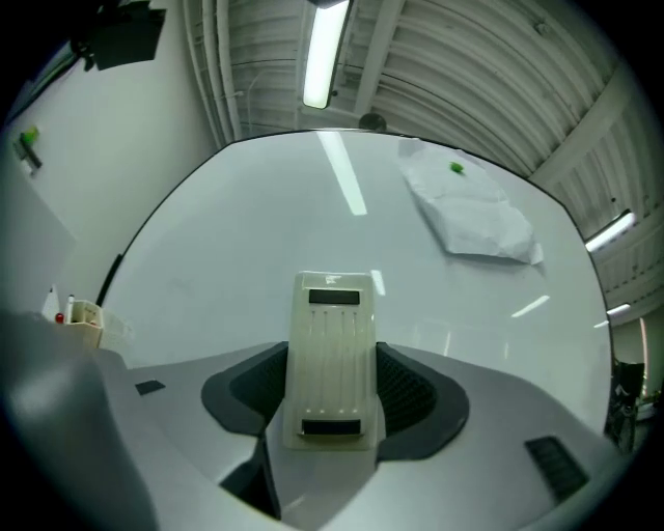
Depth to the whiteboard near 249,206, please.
roughly 0.212 meters
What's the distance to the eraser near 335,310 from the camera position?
roughly 0.092 meters
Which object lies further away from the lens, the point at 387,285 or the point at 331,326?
the point at 387,285
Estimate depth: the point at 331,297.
roughly 0.095 meters
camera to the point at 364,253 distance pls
roughly 0.150 meters
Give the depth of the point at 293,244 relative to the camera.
roughly 0.165 meters
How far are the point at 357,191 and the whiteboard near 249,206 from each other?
roughly 0.159 meters
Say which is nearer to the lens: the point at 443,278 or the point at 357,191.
the point at 443,278
